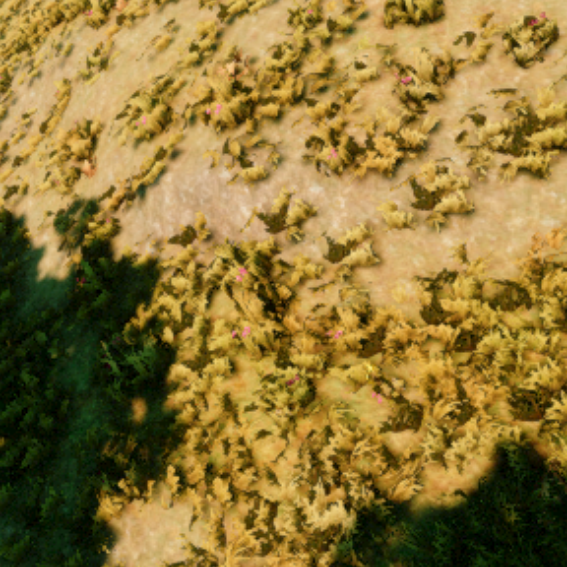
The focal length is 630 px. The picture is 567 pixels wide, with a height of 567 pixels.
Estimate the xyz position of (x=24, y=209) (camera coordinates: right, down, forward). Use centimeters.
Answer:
(-396, -114, 902)

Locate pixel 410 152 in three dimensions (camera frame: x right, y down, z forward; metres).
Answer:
(1.25, -1.38, 6.72)

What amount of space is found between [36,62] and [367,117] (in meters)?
6.84

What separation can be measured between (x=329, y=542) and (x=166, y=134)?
5162mm

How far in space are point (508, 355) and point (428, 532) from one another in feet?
4.93

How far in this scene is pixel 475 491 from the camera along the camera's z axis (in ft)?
16.5

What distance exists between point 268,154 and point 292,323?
214 cm

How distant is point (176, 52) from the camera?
8714mm

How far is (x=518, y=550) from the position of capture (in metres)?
4.67

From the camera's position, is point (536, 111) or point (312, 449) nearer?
point (312, 449)

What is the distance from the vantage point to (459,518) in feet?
16.2

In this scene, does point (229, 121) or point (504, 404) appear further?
point (229, 121)

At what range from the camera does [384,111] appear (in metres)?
6.94

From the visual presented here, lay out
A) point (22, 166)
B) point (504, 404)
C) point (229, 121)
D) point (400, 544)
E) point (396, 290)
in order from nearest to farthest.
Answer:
point (400, 544) < point (504, 404) < point (396, 290) < point (229, 121) < point (22, 166)

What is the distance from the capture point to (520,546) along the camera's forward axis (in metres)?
4.68

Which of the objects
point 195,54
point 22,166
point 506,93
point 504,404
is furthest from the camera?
point 22,166

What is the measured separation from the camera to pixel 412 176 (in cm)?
654

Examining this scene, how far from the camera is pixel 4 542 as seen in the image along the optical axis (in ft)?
19.2

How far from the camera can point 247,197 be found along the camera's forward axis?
7.06 m

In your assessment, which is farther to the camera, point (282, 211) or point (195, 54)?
point (195, 54)

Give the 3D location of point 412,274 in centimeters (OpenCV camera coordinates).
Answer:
(114, -11, 616)

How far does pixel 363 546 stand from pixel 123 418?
8.46 ft

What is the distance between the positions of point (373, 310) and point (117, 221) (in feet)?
11.7
